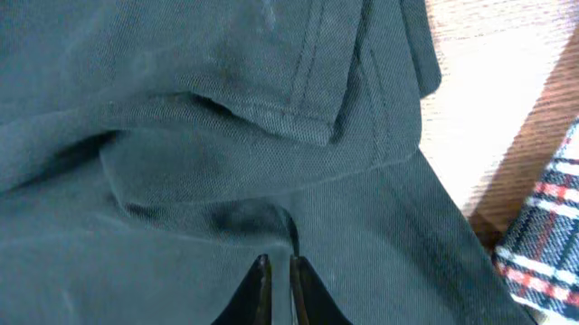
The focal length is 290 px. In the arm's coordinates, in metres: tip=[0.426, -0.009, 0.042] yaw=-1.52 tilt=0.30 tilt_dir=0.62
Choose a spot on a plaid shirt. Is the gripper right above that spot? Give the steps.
Plaid shirt: pixel (537, 248)
Going straight down, the gripper lands at: (302, 219)
Offset right in the picture ~ 0.089 m
Offset up in the picture ~ 0.001 m
Picture right, in the arm's axes = (cos(yaw), sin(yaw)) = (cos(-1.52), sin(-1.52)) = (0.051, -0.999)
Picture up, in the arm's axes = (-sin(yaw), cos(yaw)) = (0.999, 0.051)
Move = offset right * picture right + offset up * picture up = 0.089 * (0.051, -0.999) + 0.001 * (0.999, 0.051) = (0.006, -0.089) m
New position = tip + move = (0.426, -0.009) + (0.006, -0.089) = (0.432, -0.098) m
Length of the move = sqrt(0.006**2 + (-0.089)**2) = 0.089 m
Lined up (within 0.02 m)? 0.089 >= 0.02, so no
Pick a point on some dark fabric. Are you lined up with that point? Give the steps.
Dark fabric: pixel (210, 118)
Going straight down, the gripper lands at: (302, 219)
Offset right in the picture ~ -0.039 m
Offset up in the picture ~ 0.047 m
Picture right, in the arm's axes = (cos(yaw), sin(yaw)) = (cos(-1.52), sin(-1.52)) = (0.051, -0.999)
Picture up, in the arm's axes = (-sin(yaw), cos(yaw)) = (0.999, 0.051)
Move = offset right * picture right + offset up * picture up = -0.039 * (0.051, -0.999) + 0.047 * (0.999, 0.051) = (0.045, 0.041) m
New position = tip + move = (0.426, -0.009) + (0.045, 0.041) = (0.471, 0.032) m
Length of the move = sqrt(0.045**2 + 0.041**2) = 0.061 m
Lined up (within 0.02 m)? 0.061 >= 0.02, so no
